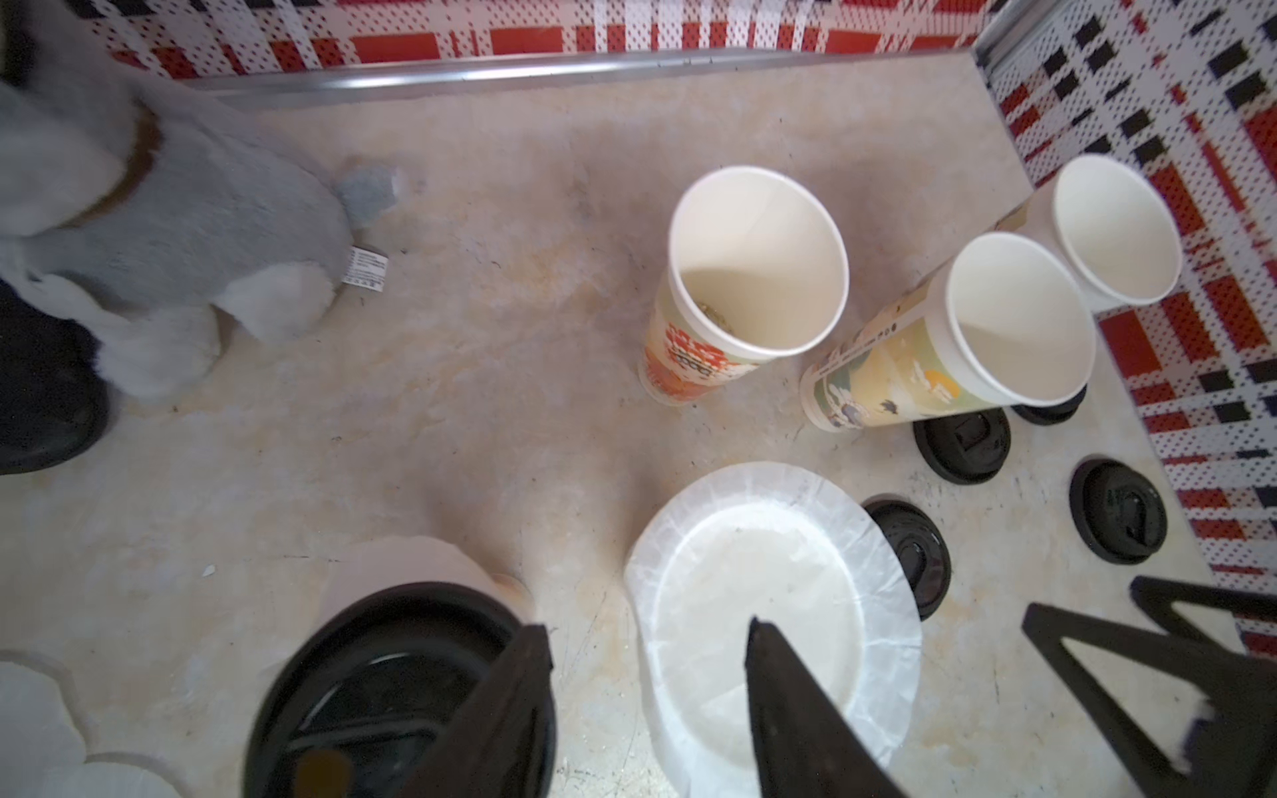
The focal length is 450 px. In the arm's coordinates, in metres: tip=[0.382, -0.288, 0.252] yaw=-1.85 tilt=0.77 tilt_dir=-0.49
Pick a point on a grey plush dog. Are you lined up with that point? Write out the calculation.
Grey plush dog: pixel (166, 214)
Spot straight below the gripper: (577, 568)
Gap right in the image ≈ -0.213 m
Gap up in the image ≈ 0.163 m
Image right, in the arm's axes = (cos(yaw), sin(yaw)) = (cos(-1.85), sin(-1.85)) = (-0.276, -0.961)
Image up, in the arm's axes = (-sin(yaw), cos(yaw)) = (0.961, -0.276)
Move = gap right * image right + gap up * image up = -0.213 * (-0.276, -0.961) + 0.163 * (0.961, -0.276) = (0.215, 0.160) m
Target = tip + move = (0.382, -0.288) + (0.215, 0.160) = (0.597, -0.128) m
Distance to move = sqrt(0.215^2 + 0.160^2) = 0.268 m
Lined up (within 0.02 m)? 0.268 >= 0.02, so no
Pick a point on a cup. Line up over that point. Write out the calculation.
Cup: pixel (778, 234)
Spot straight below the gripper: (577, 568)
Gap right in the image ≈ 0.090 m
Gap up in the image ≈ 0.165 m
Image right, in the arm's axes = (cos(yaw), sin(yaw)) = (cos(-1.85), sin(-1.85)) = (-0.276, -0.961)
Image up, in the arm's axes = (-sin(yaw), cos(yaw)) = (0.961, -0.276)
Move = gap right * image right + gap up * image up = 0.090 * (-0.276, -0.961) + 0.165 * (0.961, -0.276) = (0.134, -0.132) m
Target = tip + move = (0.382, -0.288) + (0.134, -0.132) = (0.516, -0.420) m
Distance to move = sqrt(0.134^2 + (-0.132)^2) = 0.188 m
Lined up before the move (within 0.02 m)? 0.188 >= 0.02, so no
